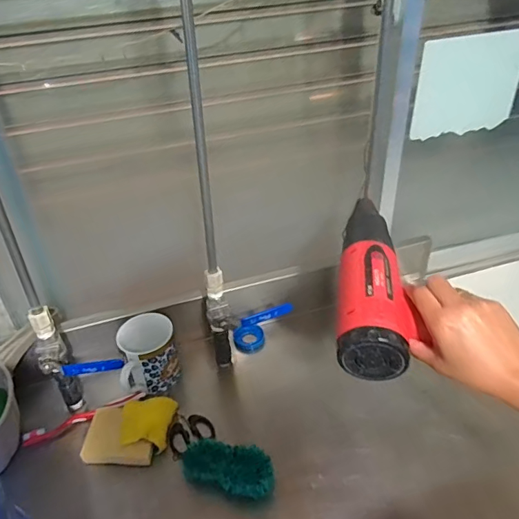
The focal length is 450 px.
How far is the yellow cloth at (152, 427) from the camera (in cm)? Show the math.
Opposite edges: (121, 414), (176, 414)
Physical size ≈ 8.1 cm
Apparent size = 176 − 121 = 55 px
Distance from the camera = focal length × physical size / apparent size = 450 × 8.1 / 55 = 66.3 cm
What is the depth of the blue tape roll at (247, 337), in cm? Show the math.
Opposite edges: (232, 339), (265, 339)
Physical size ≈ 5.9 cm
Apparent size = 265 − 232 = 33 px
Distance from the camera = focal length × physical size / apparent size = 450 × 5.9 / 33 = 80.5 cm
